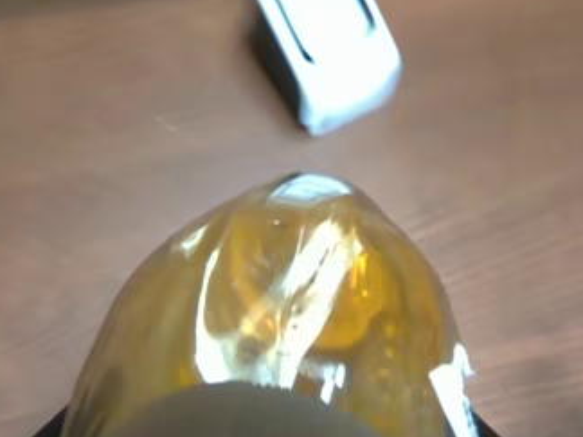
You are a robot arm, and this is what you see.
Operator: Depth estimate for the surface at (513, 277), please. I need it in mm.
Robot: Around 486 millimetres.
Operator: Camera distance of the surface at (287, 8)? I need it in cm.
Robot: Around 44.0 centimetres.
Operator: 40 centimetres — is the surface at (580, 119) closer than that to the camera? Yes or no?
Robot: No.
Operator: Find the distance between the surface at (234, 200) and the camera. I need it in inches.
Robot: Around 18.5 inches.
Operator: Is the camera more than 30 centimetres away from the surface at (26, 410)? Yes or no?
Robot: Yes.
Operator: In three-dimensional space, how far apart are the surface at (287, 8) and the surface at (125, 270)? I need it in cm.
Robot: Around 23.4 centimetres.
